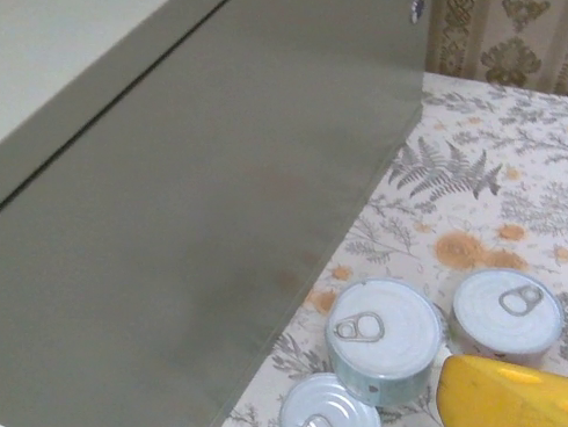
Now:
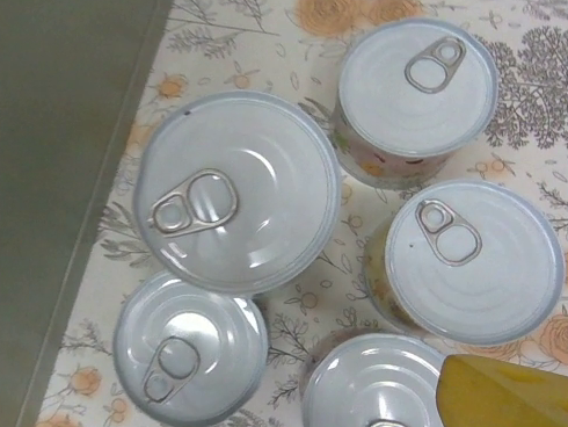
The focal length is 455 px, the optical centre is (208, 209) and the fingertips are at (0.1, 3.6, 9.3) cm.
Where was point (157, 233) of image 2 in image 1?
[336, 336]
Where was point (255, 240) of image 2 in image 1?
[389, 353]
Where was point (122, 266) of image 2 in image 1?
[283, 375]
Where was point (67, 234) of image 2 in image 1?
[252, 346]
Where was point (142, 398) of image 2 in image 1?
out of view
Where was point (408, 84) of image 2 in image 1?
[501, 306]
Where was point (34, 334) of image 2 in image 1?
[214, 404]
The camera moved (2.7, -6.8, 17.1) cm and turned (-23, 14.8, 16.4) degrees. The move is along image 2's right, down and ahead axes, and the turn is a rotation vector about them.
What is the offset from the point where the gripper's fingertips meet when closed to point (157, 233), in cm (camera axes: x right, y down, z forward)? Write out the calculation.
Match in image 1: (336, 336)
Lens distortion: small
Corrected for the turn = (336, 336) rotated by (23, -14.8, -16.4) degrees = (217, 128)
Disparity in y = 128 − 233 = -105 px
Pixels from centre = 128 − 209 = -81 px
Depth = (focal length × move down − pixels from centre × move ahead) / disparity = (455 × (-6.8) − (-81) × 17.1) / (-105) = (-3094 − (-1385.1)) / (-105) = -1708.9 / (-105) = 16.3 cm
Right of the camera = (x − centre x) × depth / focal length = (157 − 208) × 16.3 / 455 = -1.8 cm
Down from the camera = (y − centre y) × depth / focal length = (233 − 209) × 16.3 / 455 = 0.9 cm
Offset = (right, down, depth) − fingertips = (-1.8, 0.9, 16.3) − (0.1, 3.6, 9.3) = (-1.9, -2.7, 7.0) cm
Between the fingers? no
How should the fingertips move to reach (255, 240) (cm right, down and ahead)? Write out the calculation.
Match in image 1: (389, 353)
Lens distortion: small
Corrected for the turn = (389, 353) rotated by (23, -14.8, -16.4) degrees = (265, 128)
Disparity in y = 128 − 240 = -112 px
Pixels from centre = 128 − 209 = -81 px
Depth = (focal length × move down − pixels from centre × move ahead) / disparity = (455 × (-6.8) − (-81) × 17.1) / (-112) = (-3094 − (-1385.1)) / (-112) = -1708.9 / (-112) = 15.3 cm
Right of the camera = (x − centre x) × depth / focal length = (255 − 208) × 15.3 / 455 = 1.6 cm
Down from the camera = (y − centre y) × depth / focal length = (240 − 209) × 15.3 / 455 = 1.0 cm
Offset = (right, down, depth) − fingertips = (1.6, 1.0, 15.3) − (0.1, 3.6, 9.3) = (1.5, -2.6, 6.0) cm
Between the fingers? no
